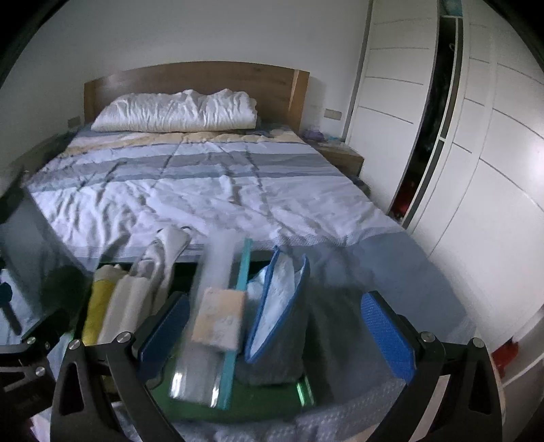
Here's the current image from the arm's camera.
In this photo, of the spot at (243, 175) and the spot at (286, 91), the more distant one is the spot at (286, 91).
From the look of it, the spot at (368, 126) is 142.5 cm from the camera.
A straight line from the spot at (286, 91) to the spot at (376, 201) would be 107.3 cm long.
The camera is separated from the spot at (376, 201) by 143.5 cm.
The spot at (265, 272) is at a depth of 30.3 cm.
As for the spot at (399, 344) and the spot at (141, 231), the farther away is the spot at (141, 231).
